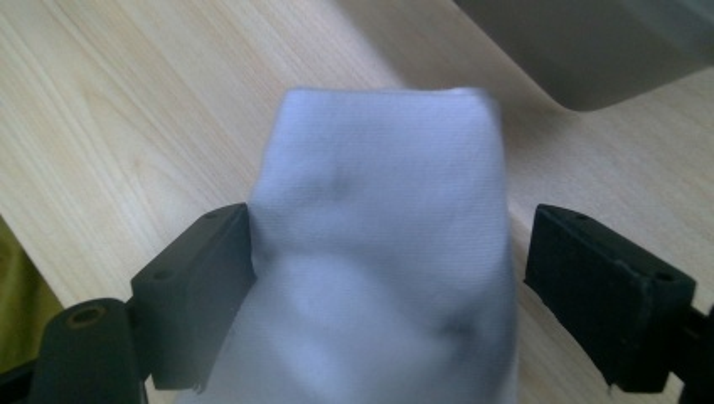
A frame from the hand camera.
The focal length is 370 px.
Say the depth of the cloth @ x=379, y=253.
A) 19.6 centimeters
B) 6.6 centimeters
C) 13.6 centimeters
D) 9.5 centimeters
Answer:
D) 9.5 centimeters
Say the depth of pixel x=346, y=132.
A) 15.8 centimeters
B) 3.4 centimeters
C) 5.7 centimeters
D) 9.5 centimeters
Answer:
D) 9.5 centimeters
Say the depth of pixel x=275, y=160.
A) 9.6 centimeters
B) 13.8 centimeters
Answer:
A) 9.6 centimeters
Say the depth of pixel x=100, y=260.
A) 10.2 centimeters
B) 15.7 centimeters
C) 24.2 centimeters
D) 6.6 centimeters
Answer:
B) 15.7 centimeters
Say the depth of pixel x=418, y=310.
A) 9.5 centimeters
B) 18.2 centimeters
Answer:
A) 9.5 centimeters
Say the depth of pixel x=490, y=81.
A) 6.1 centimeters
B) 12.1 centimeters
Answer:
B) 12.1 centimeters
